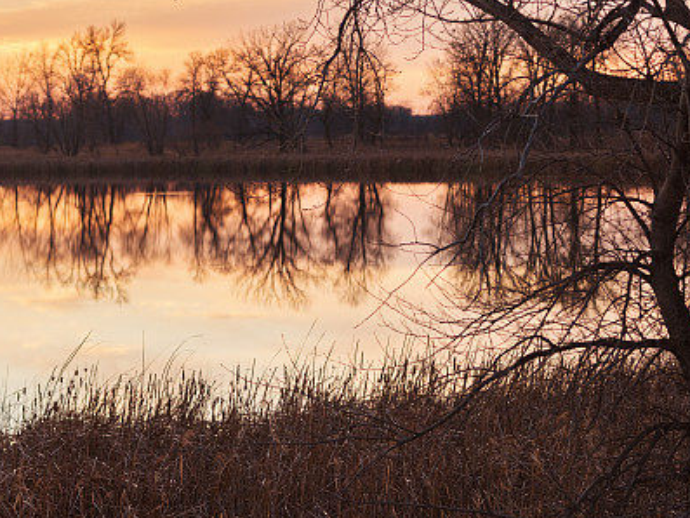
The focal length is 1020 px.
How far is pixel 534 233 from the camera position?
5.29m

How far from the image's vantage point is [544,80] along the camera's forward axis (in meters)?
4.33

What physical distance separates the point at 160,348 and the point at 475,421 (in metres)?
10.7

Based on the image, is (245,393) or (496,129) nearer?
(496,129)

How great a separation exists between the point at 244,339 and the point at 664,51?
15.9 m

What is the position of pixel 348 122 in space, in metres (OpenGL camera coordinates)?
(0.02, 0.81, -6.03)

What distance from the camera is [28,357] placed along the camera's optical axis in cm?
1947

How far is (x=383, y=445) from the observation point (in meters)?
9.10

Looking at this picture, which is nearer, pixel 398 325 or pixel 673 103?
pixel 673 103

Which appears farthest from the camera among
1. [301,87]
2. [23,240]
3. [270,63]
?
[23,240]

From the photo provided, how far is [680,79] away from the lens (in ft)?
13.8

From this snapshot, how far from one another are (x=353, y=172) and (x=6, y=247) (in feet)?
115

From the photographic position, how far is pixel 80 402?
41.3ft

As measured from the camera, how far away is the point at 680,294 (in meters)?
4.56

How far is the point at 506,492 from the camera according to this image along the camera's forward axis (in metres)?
7.95

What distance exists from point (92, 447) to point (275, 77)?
4692 millimetres

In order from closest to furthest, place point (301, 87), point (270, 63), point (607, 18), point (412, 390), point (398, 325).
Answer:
point (607, 18) → point (301, 87) → point (270, 63) → point (412, 390) → point (398, 325)

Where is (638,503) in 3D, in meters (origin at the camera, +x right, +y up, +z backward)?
(1.89, -1.57, -6.50)

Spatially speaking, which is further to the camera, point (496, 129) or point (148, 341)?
point (148, 341)

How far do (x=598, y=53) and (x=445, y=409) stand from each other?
620 cm

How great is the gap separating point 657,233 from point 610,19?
3.20 feet

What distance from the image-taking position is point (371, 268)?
28656mm

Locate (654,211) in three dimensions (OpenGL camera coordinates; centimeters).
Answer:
(138, 21, -450)
